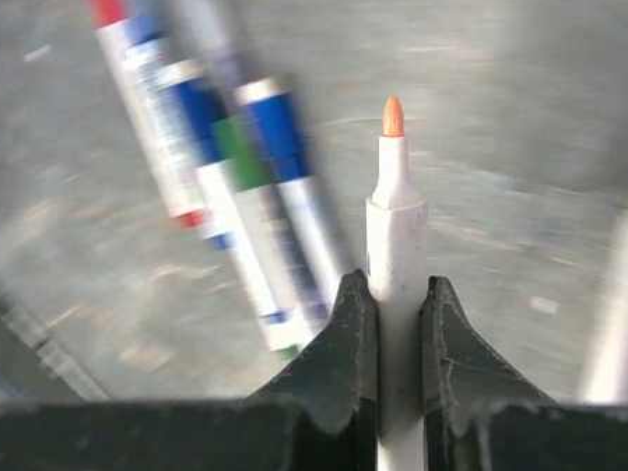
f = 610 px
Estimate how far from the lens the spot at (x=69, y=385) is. 381 mm.
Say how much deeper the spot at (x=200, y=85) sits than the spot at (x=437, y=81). 56 mm.
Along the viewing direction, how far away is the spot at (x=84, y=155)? 312 mm.
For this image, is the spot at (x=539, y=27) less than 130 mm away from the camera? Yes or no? No.
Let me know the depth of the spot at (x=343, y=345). 99 mm.
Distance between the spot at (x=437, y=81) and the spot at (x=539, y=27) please 39 mm.
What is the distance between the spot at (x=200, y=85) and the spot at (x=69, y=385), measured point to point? 213 mm.
